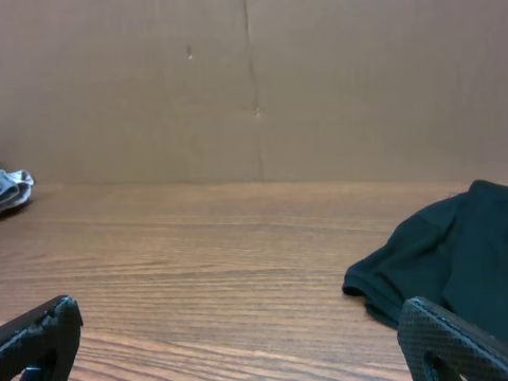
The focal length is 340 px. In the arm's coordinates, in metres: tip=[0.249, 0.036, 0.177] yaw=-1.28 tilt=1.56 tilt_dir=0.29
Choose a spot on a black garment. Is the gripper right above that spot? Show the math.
Black garment: pixel (481, 254)
Going straight down, the gripper lands: below the image
Gap right in the image: about 0.245 m
Gap up in the image: about 0.235 m
Image right, in the arm's axes = (cos(yaw), sin(yaw)) = (cos(-1.28), sin(-1.28)) = (0.287, -0.958)
Image up, in the arm's axes = (-sin(yaw), cos(yaw)) = (0.958, 0.287)
Move = gap right * image right + gap up * image up = 0.245 * (0.287, -0.958) + 0.235 * (0.958, 0.287) = (0.295, -0.167) m
Goal = tip + move = (0.249, 0.036) + (0.295, -0.167) = (0.544, -0.131) m
Length of the move = sqrt(0.295^2 + (-0.167)^2) = 0.339 m
Lined up (within 0.02 m)? 0.339 >= 0.02, so no
